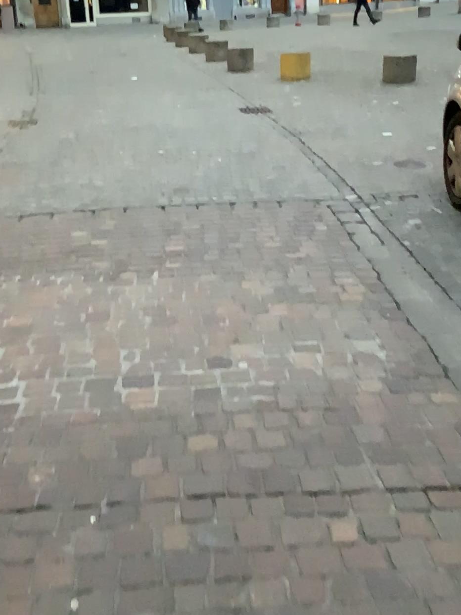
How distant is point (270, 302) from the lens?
3.62m

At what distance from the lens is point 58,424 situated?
2603mm

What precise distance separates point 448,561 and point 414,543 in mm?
96

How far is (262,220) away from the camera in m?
4.86

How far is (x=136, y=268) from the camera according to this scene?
4.15m

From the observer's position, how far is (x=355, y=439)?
2471 mm

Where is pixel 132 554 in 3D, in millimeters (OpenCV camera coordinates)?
(-240, 606, 1975)

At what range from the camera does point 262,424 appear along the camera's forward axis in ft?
8.40

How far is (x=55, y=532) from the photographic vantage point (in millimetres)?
2066

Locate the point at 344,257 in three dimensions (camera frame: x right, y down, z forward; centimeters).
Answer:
(60, -27, 419)

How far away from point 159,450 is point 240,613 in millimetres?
727

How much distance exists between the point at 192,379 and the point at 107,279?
4.24ft

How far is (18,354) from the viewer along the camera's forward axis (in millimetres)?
3184

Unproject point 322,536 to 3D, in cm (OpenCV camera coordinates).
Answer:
(23, 58, 203)

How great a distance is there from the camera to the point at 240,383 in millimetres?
2847
